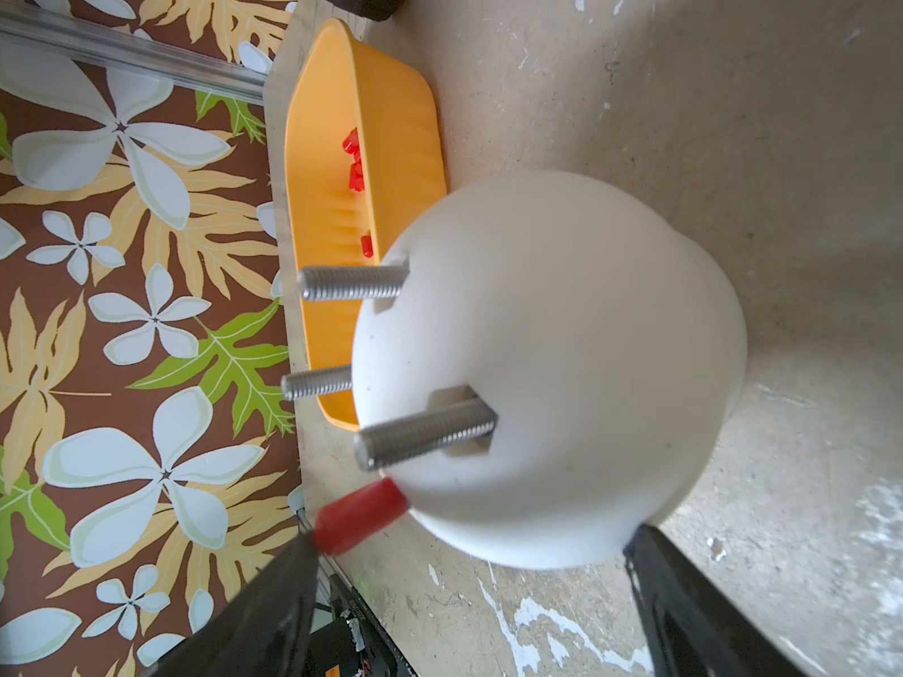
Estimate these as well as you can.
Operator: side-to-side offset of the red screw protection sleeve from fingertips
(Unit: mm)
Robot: About 30 millimeters left.
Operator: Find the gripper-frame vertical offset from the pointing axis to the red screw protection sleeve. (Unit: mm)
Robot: Just 7 millimeters up.
